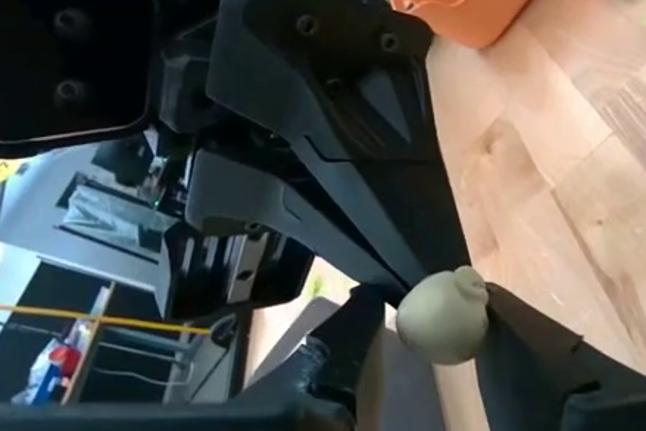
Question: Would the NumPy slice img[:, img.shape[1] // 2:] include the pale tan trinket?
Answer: Yes

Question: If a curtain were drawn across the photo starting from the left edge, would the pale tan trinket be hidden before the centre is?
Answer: No

